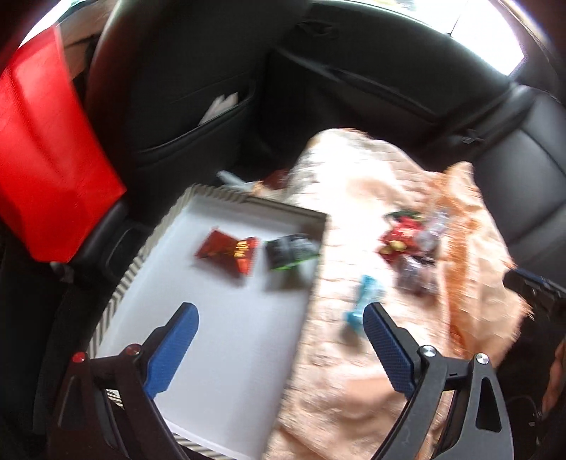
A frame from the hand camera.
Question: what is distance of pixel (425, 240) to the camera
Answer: 31.9 cm

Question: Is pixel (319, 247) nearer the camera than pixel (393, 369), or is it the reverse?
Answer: Pixel (393, 369)

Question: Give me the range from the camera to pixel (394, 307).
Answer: 25.9 cm

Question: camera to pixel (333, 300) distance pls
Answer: 25.7 cm

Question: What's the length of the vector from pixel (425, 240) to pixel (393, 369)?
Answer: 32.7 cm

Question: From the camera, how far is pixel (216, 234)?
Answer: 28.4 cm

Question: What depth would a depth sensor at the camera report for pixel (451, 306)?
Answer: 25.2 cm

